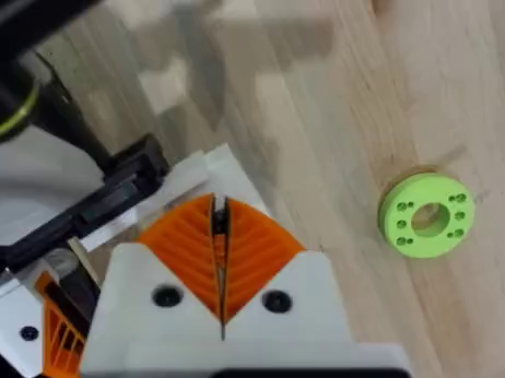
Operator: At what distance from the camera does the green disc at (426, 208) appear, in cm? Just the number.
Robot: 41.4
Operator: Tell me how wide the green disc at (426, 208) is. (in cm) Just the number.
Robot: 8.7
